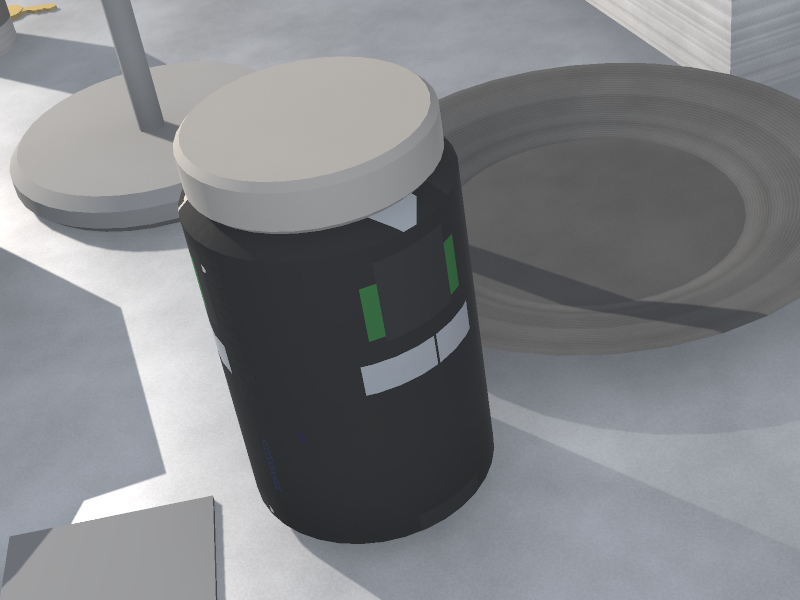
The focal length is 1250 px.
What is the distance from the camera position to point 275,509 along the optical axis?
0.37 meters

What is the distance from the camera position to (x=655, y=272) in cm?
45.3

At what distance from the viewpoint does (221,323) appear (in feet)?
1.09

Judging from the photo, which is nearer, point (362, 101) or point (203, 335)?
point (362, 101)

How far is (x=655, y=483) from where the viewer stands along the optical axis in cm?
37.5

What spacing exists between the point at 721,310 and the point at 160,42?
0.40m

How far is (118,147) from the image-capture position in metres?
0.56

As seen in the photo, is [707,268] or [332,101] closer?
[332,101]

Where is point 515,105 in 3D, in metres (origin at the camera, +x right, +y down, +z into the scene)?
(0.051, -0.086, 0.550)

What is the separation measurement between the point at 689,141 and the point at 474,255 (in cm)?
11.2

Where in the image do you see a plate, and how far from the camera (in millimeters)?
(626, 205), 490 millimeters

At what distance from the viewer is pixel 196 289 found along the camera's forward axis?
1.615ft

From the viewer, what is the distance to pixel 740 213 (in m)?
0.47

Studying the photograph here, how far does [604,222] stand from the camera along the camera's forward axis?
19.02 inches

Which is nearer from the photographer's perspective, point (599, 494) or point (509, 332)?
point (599, 494)

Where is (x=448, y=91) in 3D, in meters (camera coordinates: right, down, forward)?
(0.023, -0.100, 0.598)

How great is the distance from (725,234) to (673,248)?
0.02m

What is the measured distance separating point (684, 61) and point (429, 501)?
0.30 metres
